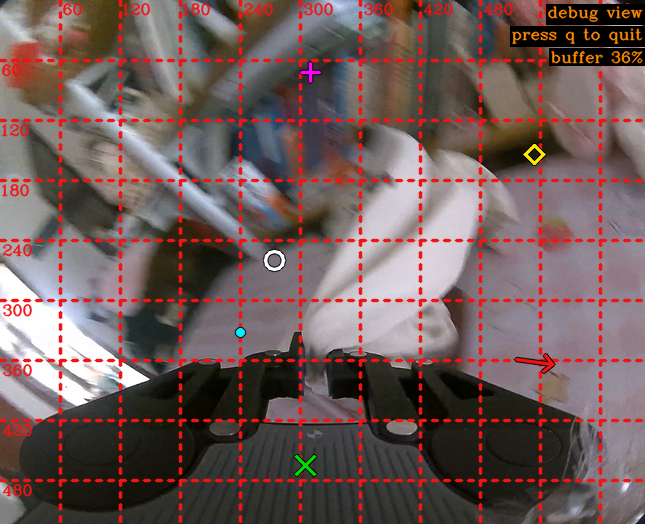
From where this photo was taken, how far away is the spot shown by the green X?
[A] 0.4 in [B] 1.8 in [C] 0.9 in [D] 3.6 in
[B]
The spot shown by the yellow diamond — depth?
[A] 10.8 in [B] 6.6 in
[A]
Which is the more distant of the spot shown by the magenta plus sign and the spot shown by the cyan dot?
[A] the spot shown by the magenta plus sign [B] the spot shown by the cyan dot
[B]
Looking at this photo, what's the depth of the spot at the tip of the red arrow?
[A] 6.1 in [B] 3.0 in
[A]
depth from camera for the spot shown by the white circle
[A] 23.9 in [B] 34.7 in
[A]
